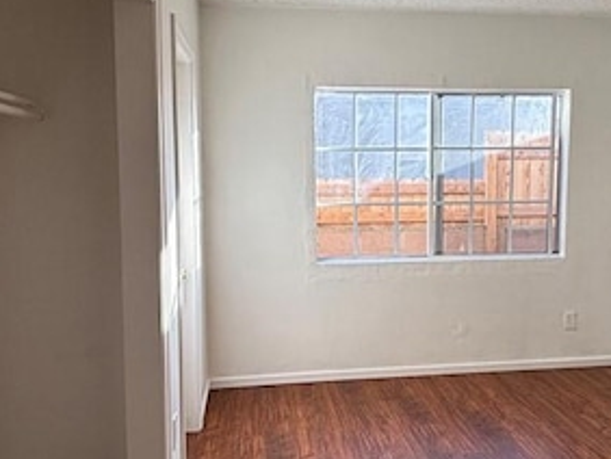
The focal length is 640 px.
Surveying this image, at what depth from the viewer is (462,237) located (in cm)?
411

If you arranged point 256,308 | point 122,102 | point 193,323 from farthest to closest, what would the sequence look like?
point 256,308 → point 193,323 → point 122,102

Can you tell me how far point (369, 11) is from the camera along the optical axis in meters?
3.81

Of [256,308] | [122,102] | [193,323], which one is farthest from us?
[256,308]

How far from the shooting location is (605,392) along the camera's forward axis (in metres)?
3.65

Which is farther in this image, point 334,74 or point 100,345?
point 334,74

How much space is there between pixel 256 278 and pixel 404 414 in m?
1.19

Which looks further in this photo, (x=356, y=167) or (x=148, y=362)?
(x=356, y=167)

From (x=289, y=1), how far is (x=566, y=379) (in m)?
2.87

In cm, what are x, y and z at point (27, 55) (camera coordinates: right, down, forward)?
(-94, -60, 227)

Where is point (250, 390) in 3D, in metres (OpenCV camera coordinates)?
(-0.32, 0.98, 3.89)

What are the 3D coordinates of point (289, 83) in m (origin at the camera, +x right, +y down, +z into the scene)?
(-0.08, -0.87, 3.81)

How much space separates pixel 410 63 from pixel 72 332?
99.6 inches

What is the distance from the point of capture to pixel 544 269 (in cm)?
405

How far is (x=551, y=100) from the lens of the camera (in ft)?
13.3

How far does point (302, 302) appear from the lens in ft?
13.0

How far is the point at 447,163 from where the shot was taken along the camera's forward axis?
159 inches

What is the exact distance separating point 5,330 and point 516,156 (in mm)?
3112

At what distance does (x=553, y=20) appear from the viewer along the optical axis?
390 centimetres

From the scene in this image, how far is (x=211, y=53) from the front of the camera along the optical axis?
12.4 ft

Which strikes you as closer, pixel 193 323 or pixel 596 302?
pixel 193 323

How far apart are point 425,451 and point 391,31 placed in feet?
7.96

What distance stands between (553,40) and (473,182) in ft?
3.40
